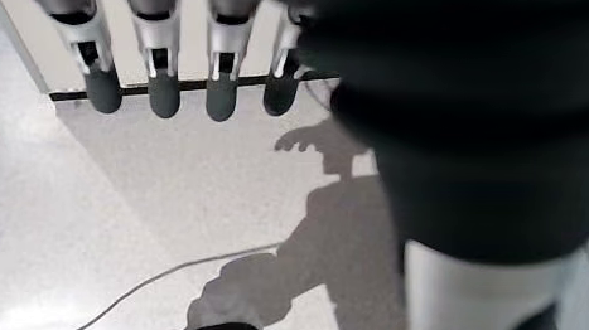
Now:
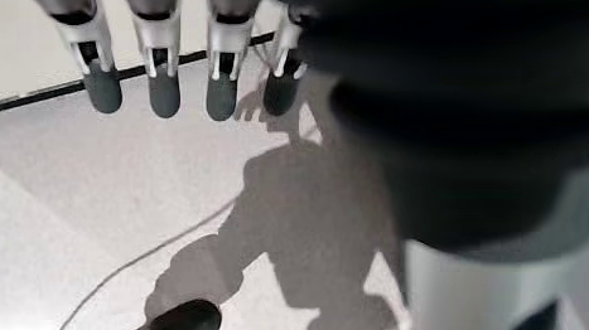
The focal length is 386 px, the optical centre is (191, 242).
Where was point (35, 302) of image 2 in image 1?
[90, 282]
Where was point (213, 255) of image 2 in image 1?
[266, 276]
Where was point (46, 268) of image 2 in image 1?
[106, 252]
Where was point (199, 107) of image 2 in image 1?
[287, 129]
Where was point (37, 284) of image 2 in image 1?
[95, 264]
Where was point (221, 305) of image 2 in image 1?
out of view
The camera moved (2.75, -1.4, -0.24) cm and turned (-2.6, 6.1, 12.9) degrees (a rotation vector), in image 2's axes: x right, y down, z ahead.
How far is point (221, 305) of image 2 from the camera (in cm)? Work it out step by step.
In image 1: out of view, so can't triangulate
Depth by eye ≈ 61.4 cm
